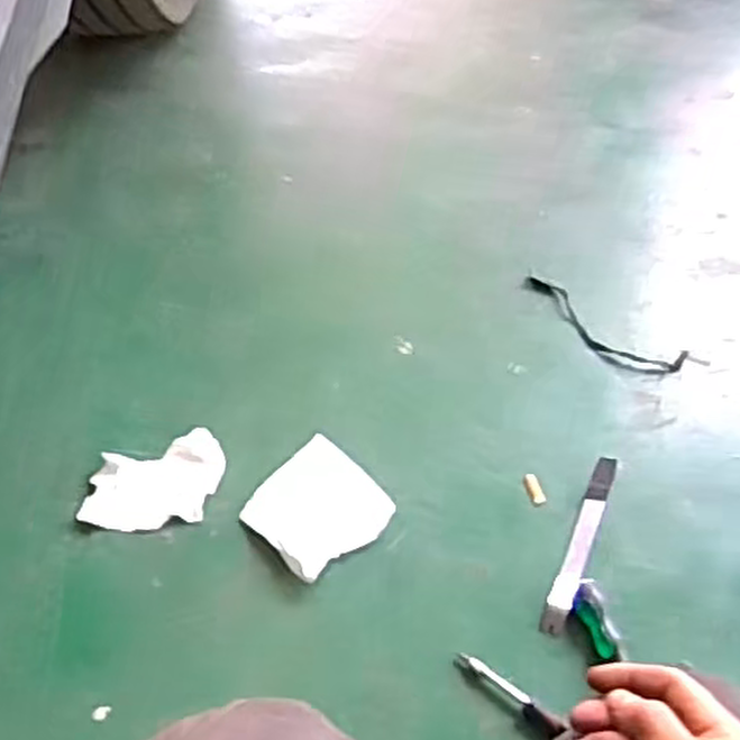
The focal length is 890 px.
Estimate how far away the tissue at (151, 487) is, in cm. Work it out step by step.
Opposite edges: (77, 510), (225, 471)
Real span parallel to the image plane ≈ 18.2 cm
Span in the image = sqrt((225 - 77)^2 + (510 - 471)^2) = 153 px
Depth = focal length * real span / span in the image = 890 * 18.2 / 153 = 105.9 cm
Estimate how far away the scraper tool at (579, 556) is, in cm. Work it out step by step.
Opposite edges: (611, 457), (548, 633)
Real span parallel to the image plane ≈ 21.4 cm
Span in the image = sqrt((611 - 548)^2 + (633 - 457)^2) = 187 px
Depth = focal length * real span / span in the image = 890 * 21.4 / 187 = 101.9 cm
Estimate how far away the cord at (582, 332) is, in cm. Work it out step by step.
Opposite edges: (524, 286), (683, 367)
Real span parallel to the image plane ≈ 23.9 cm
Span in the image = sqrt((683 - 524)^2 + (367 - 286)^2) = 178 px
Depth = focal length * real span / span in the image = 890 * 23.9 / 178 = 119.5 cm
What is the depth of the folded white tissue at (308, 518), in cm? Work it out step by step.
Opposite edges: (276, 553), (362, 468)
Real span parallel to the image plane ≈ 14.0 cm
Span in the image = sqrt((362 - 276)^2 + (553 - 468)^2) = 121 px
Depth = focal length * real span / span in the image = 890 * 14.0 / 121 = 103.0 cm
